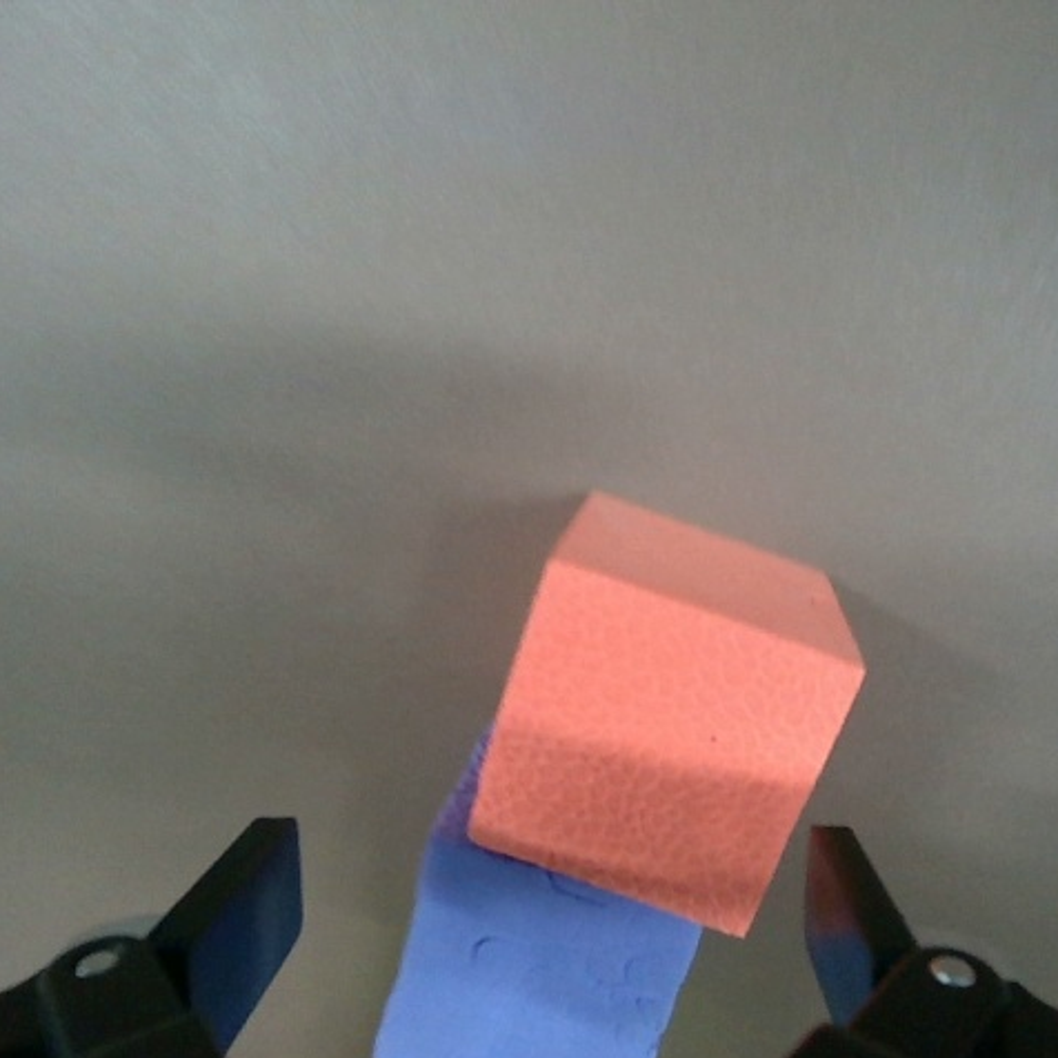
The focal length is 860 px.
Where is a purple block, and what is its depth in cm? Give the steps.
Location: (539, 979)
Endpoints: (415, 894), (691, 966)
Size in pixels = sqrt((691 - 415)^2 + (966 - 894)^2) = 285 px
Physical size: about 5.7 cm
Depth = focal length * physical size / size in pixels = 860 * 5.7 / 285 = 17.2 cm
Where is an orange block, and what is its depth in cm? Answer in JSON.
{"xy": [670, 712], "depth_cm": 14.7}
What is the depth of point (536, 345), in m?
0.201
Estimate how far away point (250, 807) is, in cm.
23.9
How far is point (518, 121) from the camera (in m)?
0.190
